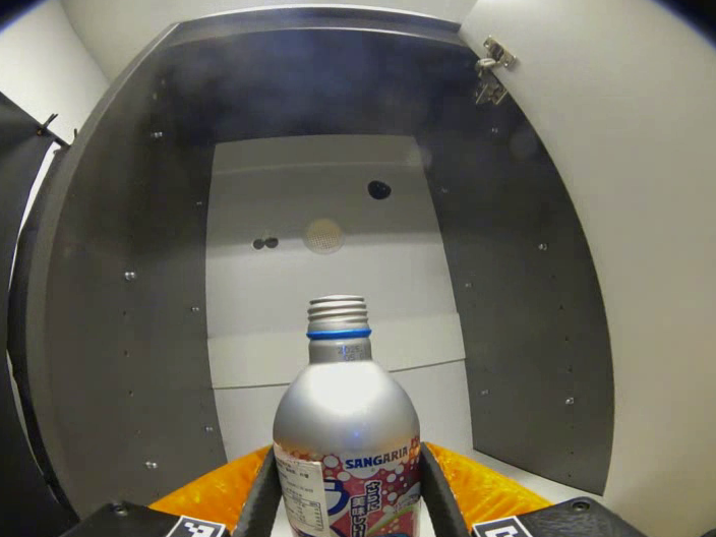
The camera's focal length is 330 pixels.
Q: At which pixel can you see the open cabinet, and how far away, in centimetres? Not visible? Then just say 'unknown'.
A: [118, 289], 18.4 cm
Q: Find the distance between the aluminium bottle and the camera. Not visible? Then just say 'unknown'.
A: Approx. 9.0 cm.
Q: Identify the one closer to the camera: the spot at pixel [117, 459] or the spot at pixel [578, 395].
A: The spot at pixel [117, 459].
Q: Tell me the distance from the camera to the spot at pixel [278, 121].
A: Approx. 45.0 cm.
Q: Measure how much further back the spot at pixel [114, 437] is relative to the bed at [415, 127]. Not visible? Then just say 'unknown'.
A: unknown
